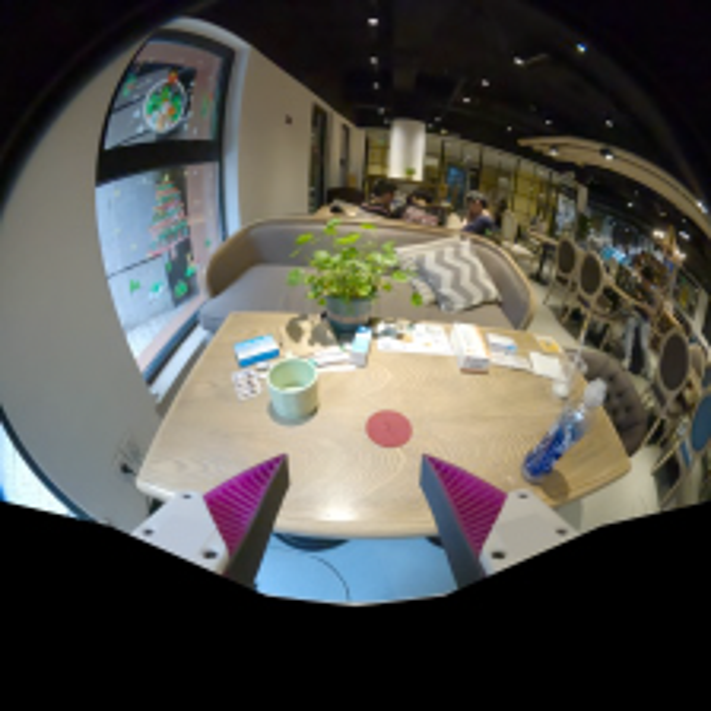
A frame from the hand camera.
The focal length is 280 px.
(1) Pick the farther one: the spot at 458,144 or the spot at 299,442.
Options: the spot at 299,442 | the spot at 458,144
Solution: the spot at 458,144
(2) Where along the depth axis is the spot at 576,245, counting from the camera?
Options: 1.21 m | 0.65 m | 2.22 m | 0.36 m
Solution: 2.22 m
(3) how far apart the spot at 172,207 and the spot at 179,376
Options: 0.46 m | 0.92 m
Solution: 0.92 m
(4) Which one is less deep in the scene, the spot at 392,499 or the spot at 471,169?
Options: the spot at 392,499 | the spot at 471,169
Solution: the spot at 392,499
